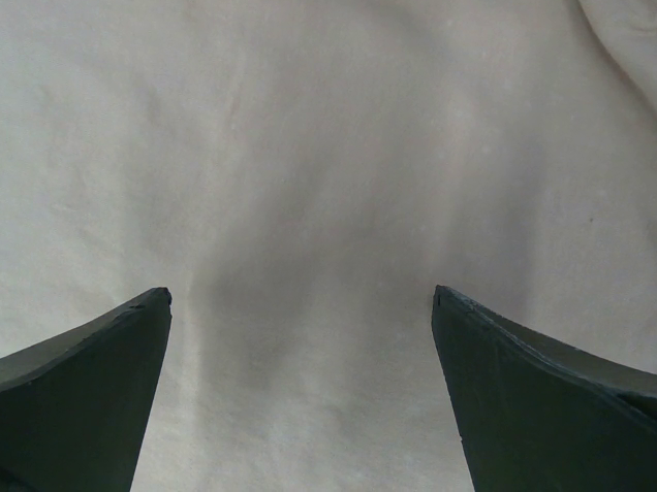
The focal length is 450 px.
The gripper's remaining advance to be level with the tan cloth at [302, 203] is 3.3 centimeters.
